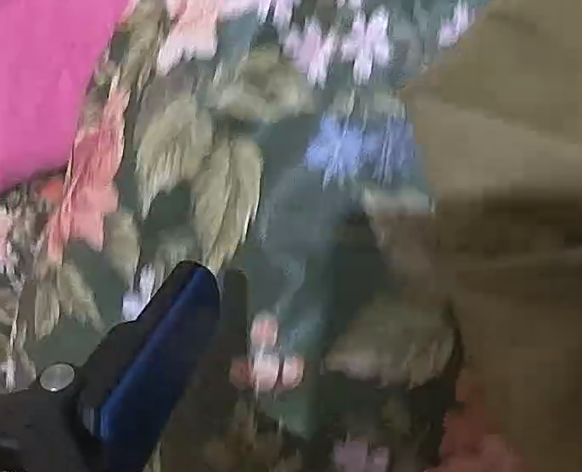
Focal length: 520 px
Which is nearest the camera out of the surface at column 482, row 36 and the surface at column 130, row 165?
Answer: surface at column 482, row 36
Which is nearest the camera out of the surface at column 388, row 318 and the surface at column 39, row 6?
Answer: surface at column 388, row 318
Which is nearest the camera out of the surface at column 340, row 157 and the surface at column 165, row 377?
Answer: surface at column 165, row 377
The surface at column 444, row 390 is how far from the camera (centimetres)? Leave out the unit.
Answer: 11.0
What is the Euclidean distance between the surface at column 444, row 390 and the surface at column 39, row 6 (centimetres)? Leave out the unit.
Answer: 29.0
